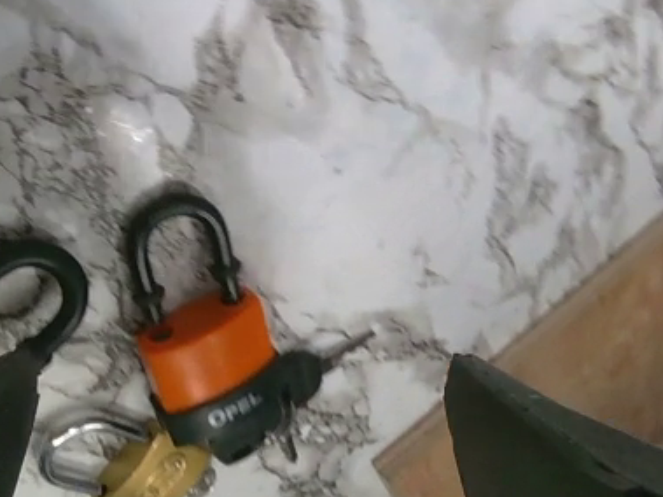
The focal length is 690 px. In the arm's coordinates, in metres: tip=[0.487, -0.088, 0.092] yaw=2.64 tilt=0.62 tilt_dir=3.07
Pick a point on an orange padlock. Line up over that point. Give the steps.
Orange padlock: at (207, 352)
Spot straight below the gripper: (111, 224)
Offset right in the picture: about 0.017 m
Offset up in the picture: about -0.042 m
Picture right, in the arm's axes = (cos(yaw), sin(yaw)) = (cos(2.64), sin(2.64)) = (-0.877, 0.481)
Picture up, in the arm's axes = (-sin(yaw), cos(yaw)) = (-0.481, -0.877)
Move = offset right * picture right + offset up * picture up = 0.017 * (-0.877, 0.481) + (-0.042) * (-0.481, -0.877) = (0.005, 0.045) m
Target = tip + move = (0.487, -0.088) + (0.005, 0.045) = (0.492, -0.043) m
Length of the move = sqrt(0.005^2 + 0.045^2) = 0.045 m
Already lined up (within 0.02 m)? 0.045 >= 0.02, so no
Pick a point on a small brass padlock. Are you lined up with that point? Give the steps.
Small brass padlock: at (149, 476)
Spot straight below the gripper: (111, 224)
Offset right in the picture: about -0.005 m (as if seen from straight overhead; perspective puts the point's pixel right of the landing spot)
Offset up in the picture: about -0.097 m
Picture right, in the arm's axes = (cos(yaw), sin(yaw)) = (cos(2.64), sin(2.64)) = (-0.877, 0.481)
Picture up, in the arm's axes = (-sin(yaw), cos(yaw)) = (-0.481, -0.877)
Move = offset right * picture right + offset up * picture up = -0.005 * (-0.877, 0.481) + (-0.097) * (-0.481, -0.877) = (0.051, 0.083) m
Target = tip + move = (0.487, -0.088) + (0.051, 0.083) = (0.538, -0.005) m
Length of the move = sqrt(0.051^2 + 0.083^2) = 0.097 m
Lined up (within 0.02 m)? 0.097 >= 0.02, so no
